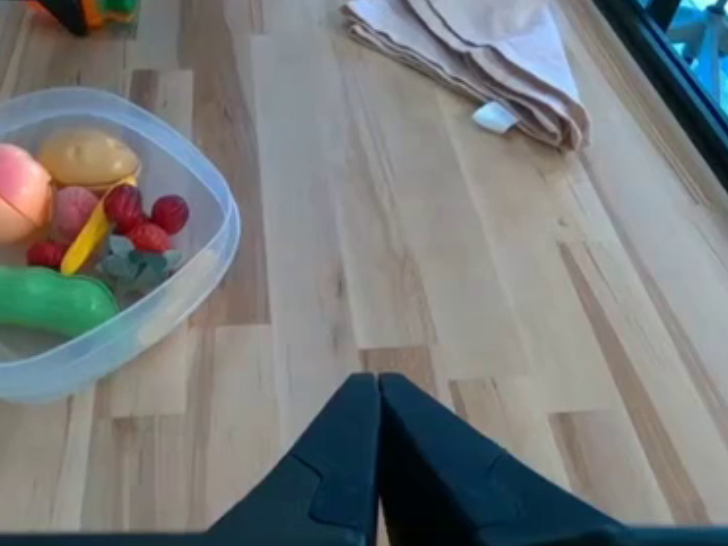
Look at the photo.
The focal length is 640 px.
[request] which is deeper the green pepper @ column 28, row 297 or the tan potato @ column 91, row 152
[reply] I'd go with the tan potato.
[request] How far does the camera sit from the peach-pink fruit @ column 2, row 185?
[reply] It's roughly 0.315m from the lens.
